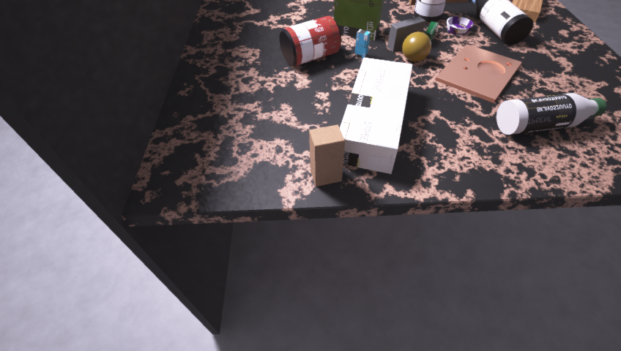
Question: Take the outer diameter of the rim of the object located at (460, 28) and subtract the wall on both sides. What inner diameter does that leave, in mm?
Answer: 54 mm

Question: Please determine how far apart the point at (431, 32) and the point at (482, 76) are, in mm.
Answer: 158 mm

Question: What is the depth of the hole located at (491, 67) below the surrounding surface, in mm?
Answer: 5 mm

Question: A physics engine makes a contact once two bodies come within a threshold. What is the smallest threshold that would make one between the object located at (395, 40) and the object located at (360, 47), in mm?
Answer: 57 mm

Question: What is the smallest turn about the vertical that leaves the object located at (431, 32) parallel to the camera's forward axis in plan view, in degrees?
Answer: 29 deg

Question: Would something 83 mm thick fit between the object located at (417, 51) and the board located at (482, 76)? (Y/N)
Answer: N

